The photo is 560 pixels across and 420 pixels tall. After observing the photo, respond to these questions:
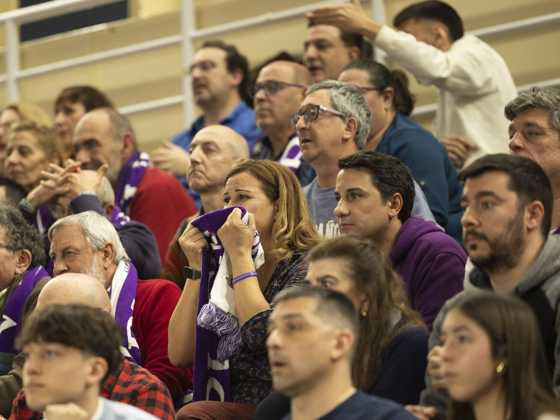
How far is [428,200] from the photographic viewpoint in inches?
322

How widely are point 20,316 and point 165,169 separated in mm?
3090

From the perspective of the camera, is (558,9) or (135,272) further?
(558,9)

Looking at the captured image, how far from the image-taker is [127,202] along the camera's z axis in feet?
32.7

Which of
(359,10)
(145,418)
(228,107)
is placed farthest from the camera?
(228,107)

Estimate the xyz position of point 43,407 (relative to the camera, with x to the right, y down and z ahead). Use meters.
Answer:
(-0.58, 0.48, 4.51)

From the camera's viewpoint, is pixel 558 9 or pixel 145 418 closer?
pixel 145 418

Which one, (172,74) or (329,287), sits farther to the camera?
(172,74)

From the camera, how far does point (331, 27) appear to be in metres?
9.94

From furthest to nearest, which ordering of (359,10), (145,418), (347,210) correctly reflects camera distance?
(359,10) > (347,210) > (145,418)

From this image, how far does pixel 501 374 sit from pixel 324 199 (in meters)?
3.50

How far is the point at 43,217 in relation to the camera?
952 cm

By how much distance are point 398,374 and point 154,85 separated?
8466mm

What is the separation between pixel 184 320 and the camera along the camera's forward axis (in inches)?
257

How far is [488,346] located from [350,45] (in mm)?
5910

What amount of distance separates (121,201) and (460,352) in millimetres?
5836

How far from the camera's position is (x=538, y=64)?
33.8 feet

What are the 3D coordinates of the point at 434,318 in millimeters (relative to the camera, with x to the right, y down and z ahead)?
(500, 352, 5980)

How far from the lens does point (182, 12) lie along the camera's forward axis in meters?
12.6

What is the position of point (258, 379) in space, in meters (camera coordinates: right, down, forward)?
(-0.07, 0.57, 6.20)

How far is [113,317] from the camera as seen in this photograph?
22.5 feet

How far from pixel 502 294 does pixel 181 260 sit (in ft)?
13.2

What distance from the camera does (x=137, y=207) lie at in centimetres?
990
